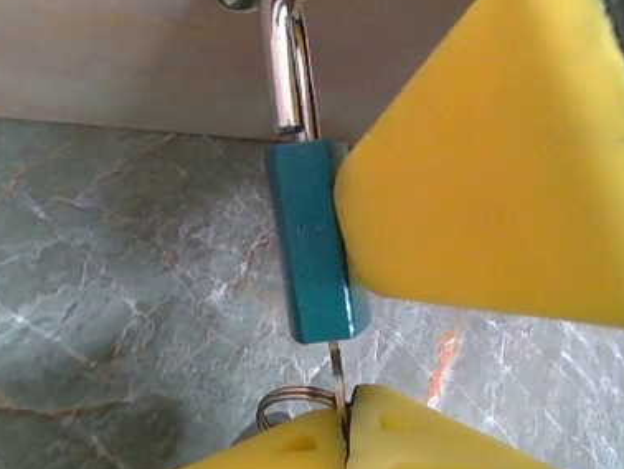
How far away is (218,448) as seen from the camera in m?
0.115

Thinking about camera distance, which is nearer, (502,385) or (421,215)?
(421,215)

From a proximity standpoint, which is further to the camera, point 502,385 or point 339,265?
point 502,385

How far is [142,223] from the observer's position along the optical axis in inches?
4.84

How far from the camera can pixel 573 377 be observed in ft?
0.654

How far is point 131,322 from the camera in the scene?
0.114 metres

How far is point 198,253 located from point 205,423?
0.032 metres

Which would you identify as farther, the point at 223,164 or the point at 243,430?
the point at 223,164

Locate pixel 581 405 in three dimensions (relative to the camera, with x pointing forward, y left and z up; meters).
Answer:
(0.196, -0.081, -0.051)

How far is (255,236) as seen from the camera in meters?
0.139

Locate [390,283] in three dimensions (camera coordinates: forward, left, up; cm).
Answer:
(7.1, -0.9, -0.5)

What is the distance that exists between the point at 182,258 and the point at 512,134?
86 millimetres

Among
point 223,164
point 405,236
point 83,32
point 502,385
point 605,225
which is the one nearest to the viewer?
point 605,225

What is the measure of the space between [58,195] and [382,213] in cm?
6.8

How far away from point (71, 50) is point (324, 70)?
4.4cm

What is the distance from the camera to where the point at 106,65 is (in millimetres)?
106

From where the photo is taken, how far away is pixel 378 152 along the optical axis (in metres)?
0.068

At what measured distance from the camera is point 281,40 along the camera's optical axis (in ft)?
0.279

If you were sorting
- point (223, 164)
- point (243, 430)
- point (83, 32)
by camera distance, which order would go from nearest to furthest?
point (83, 32) → point (243, 430) → point (223, 164)

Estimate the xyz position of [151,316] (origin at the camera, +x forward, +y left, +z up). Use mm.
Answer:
(116, 28, -14)

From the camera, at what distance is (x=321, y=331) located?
82mm

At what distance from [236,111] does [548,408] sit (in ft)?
0.399
